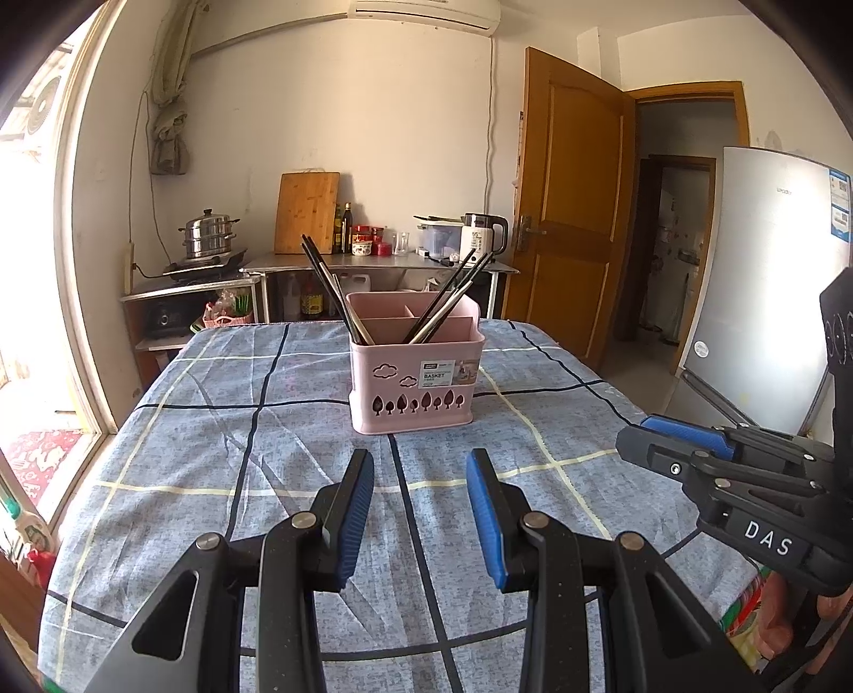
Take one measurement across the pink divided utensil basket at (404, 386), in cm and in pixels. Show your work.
Real span: about 17.2 cm
Edges: (414, 292), (419, 429)
Span in pixels = sqrt((419 - 414)^2 + (429 - 292)^2) = 137 px
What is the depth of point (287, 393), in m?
0.421
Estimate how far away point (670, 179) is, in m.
2.190
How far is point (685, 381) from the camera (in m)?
0.811
